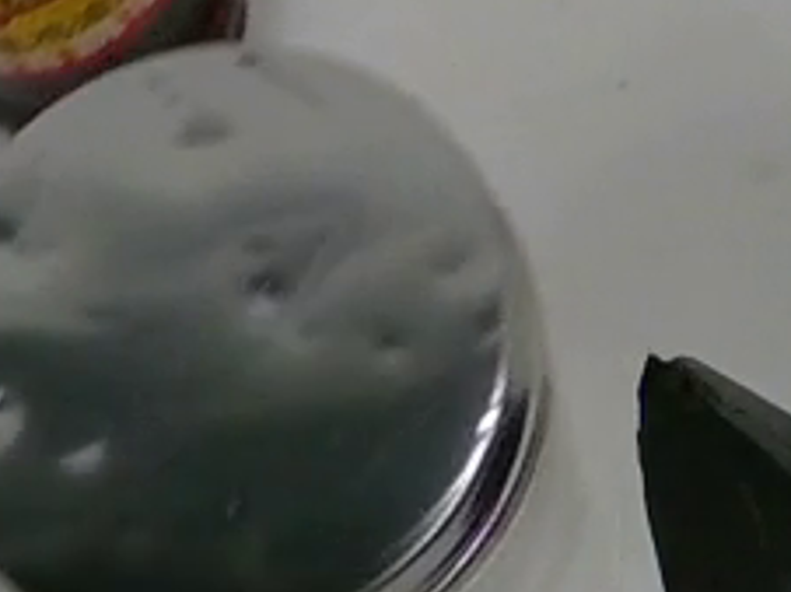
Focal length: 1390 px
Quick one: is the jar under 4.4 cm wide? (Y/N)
N
